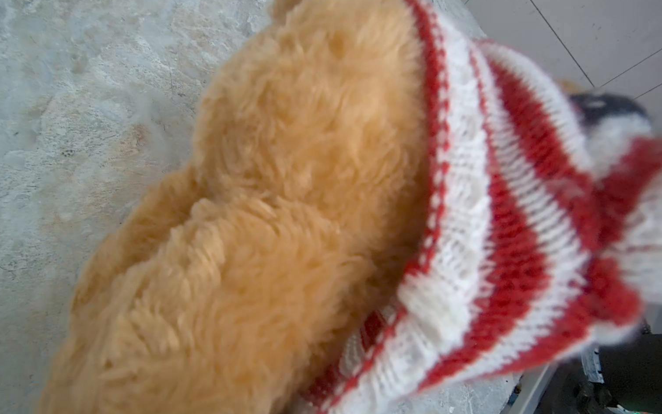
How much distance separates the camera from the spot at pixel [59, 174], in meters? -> 0.159 meters
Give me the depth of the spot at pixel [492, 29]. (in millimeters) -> 592 millimeters
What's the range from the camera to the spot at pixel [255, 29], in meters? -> 0.292 meters
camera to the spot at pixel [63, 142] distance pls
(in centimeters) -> 16.7 centimeters
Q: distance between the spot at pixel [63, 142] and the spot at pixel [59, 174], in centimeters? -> 2.2 centimeters
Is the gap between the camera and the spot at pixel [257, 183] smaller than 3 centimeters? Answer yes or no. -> No
